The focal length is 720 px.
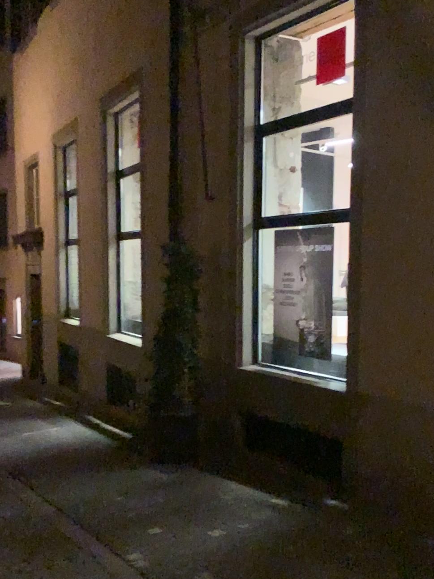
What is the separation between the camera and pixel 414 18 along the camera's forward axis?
190 inches

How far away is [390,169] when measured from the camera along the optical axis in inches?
195

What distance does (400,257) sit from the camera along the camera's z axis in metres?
4.88

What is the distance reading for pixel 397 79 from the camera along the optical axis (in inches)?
194

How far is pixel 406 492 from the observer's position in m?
4.81
